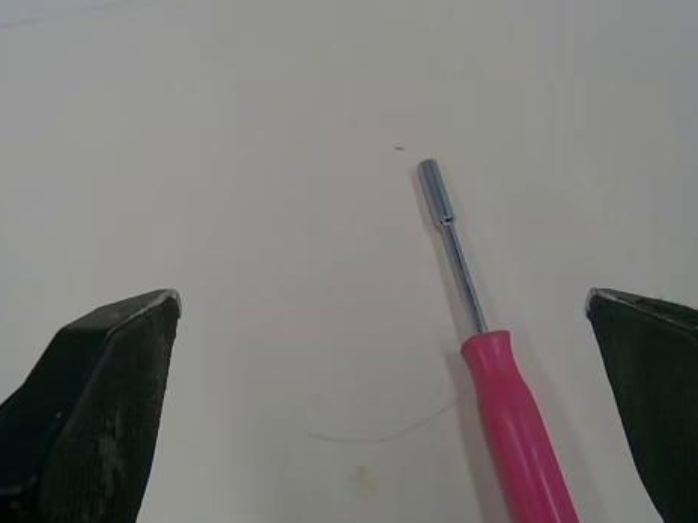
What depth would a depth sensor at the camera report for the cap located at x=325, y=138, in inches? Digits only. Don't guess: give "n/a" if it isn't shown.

n/a

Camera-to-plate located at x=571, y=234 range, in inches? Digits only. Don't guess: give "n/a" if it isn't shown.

n/a

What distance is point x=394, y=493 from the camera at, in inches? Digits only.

8.6

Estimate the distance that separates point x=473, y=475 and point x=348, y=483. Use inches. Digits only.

1.8

